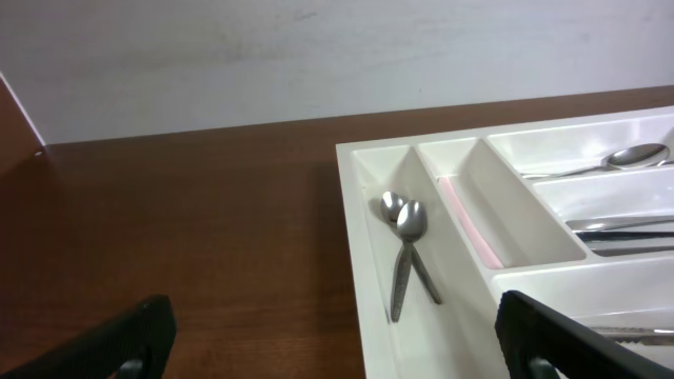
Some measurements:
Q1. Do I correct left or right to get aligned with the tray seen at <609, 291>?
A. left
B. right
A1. B

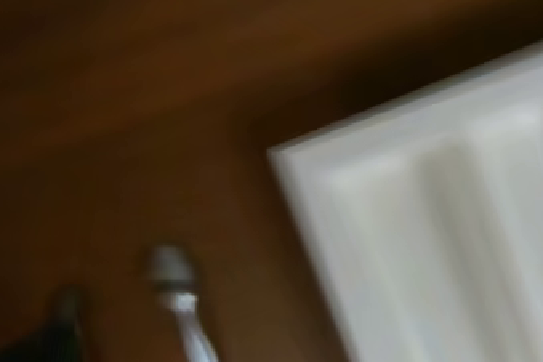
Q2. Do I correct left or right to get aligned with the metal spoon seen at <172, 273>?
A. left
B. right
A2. A

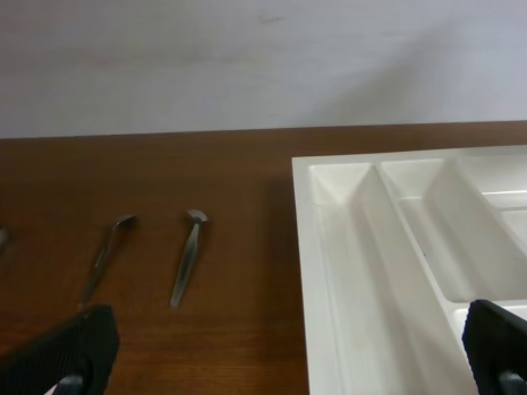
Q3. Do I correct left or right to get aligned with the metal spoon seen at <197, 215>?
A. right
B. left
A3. B

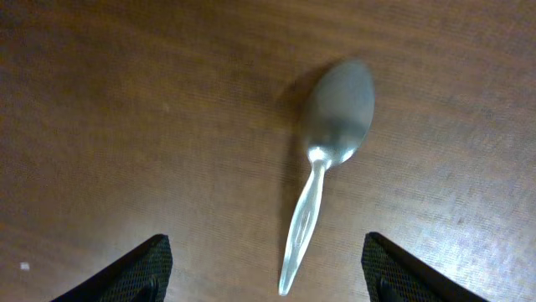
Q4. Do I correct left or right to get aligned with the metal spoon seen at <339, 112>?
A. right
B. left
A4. A

